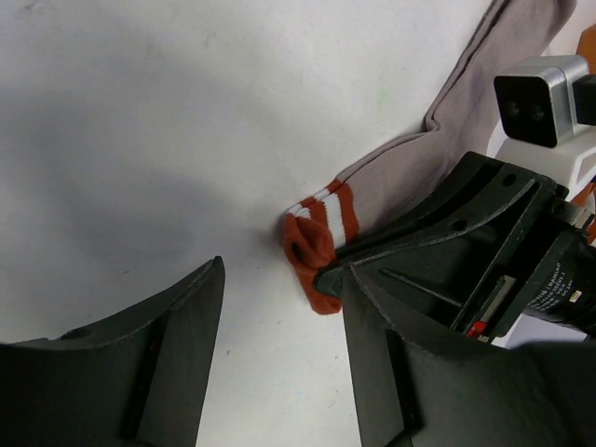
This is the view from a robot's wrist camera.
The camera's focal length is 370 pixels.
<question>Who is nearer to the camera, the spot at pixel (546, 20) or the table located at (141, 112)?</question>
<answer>the table located at (141, 112)</answer>
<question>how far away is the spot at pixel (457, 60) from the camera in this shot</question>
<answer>229 millimetres</answer>
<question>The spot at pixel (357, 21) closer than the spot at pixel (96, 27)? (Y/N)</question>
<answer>N</answer>
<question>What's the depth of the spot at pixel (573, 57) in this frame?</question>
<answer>182 millimetres</answer>
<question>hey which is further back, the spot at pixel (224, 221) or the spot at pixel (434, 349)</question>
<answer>the spot at pixel (224, 221)</answer>
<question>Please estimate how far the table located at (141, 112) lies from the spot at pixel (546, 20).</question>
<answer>315 millimetres</answer>
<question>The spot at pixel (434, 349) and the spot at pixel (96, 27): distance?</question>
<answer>122 millimetres</answer>
